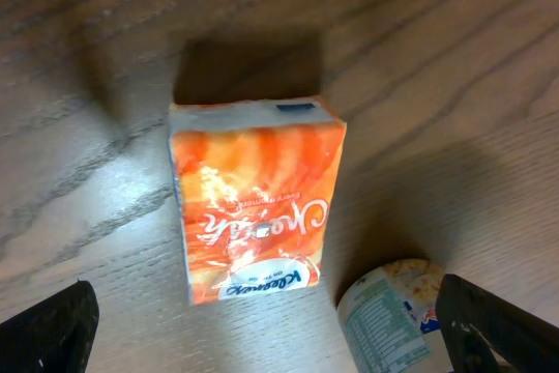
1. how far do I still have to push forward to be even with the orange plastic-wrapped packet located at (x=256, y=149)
1.7 cm
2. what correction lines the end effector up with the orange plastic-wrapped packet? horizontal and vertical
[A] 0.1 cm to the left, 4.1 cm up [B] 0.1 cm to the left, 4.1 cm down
A
